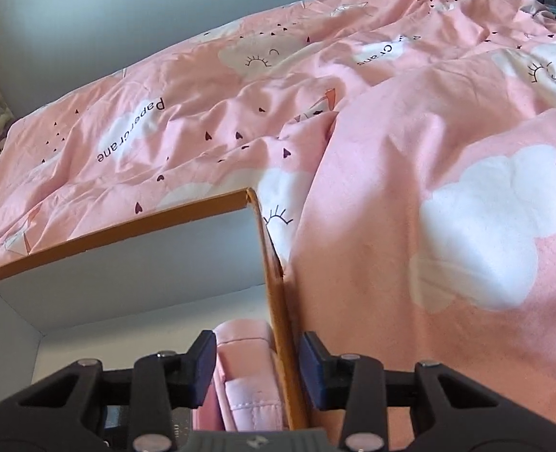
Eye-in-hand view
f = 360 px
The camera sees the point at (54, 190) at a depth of 62 cm.
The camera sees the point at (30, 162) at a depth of 81 cm.
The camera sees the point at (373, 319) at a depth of 26 cm.
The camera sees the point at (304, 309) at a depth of 29 cm.
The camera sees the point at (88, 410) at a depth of 6 cm.
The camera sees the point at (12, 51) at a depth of 149 cm.
